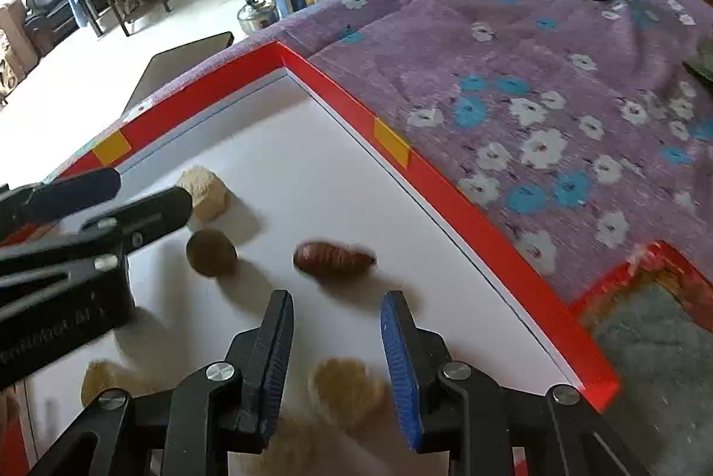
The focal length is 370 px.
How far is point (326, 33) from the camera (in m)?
0.258
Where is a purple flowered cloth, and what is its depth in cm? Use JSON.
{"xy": [562, 111], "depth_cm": 17.9}
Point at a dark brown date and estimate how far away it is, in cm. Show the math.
Pixel: (326, 260)
Opposite edges: (294, 254), (368, 269)
Apparent size = sqrt((368 - 294)**2 + (269 - 254)**2) = 76 px
True size ~ 3.0 cm
Depth = focal length * true size / apparent size = 370 * 3.0 / 76 = 14.6 cm
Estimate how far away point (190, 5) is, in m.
2.286
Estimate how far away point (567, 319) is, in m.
0.095
